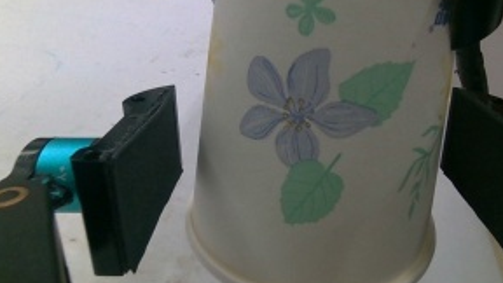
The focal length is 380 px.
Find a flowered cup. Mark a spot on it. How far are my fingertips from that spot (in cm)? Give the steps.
Where the fingertips would meet: pixel (310, 131), depth ≈ 11.4 cm
Flowered cup: pixel (311, 231), depth ≈ 8.0 cm
Ahead = object depth - fingertip depth = 8.0 - 11.4 = -3.4 cm
Right of the fingertips ≈ -0.2 cm
Down from the fingertips ≈ 1.9 cm
Distance = sqrt(ahead^2 + right^2 + down^2) = sqrt((-3.4)^2 + (-0.2)^2 + 1.9^2) = 3.9 cm
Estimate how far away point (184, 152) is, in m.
0.23
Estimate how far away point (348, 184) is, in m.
0.08
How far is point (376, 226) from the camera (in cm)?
8.1
